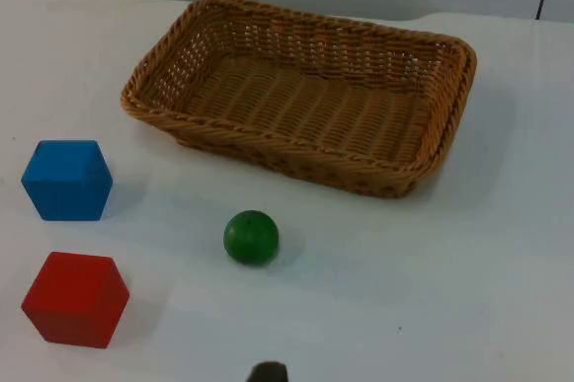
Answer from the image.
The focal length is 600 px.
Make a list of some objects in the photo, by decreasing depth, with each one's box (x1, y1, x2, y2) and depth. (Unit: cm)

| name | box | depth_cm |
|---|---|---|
| blue cube | [22, 140, 113, 221] | 48.9 |
| green ball | [224, 210, 280, 266] | 46.3 |
| red cube | [22, 252, 129, 348] | 41.4 |

